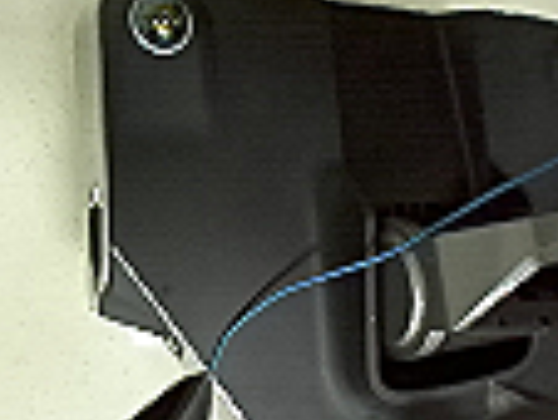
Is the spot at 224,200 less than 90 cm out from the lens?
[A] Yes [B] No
A
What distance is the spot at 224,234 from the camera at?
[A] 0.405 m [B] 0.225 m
A
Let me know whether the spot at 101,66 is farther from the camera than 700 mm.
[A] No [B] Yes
A
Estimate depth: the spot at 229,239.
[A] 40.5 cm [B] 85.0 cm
A
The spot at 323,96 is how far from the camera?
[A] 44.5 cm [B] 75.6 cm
A
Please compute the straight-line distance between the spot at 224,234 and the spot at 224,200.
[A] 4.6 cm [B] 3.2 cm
B
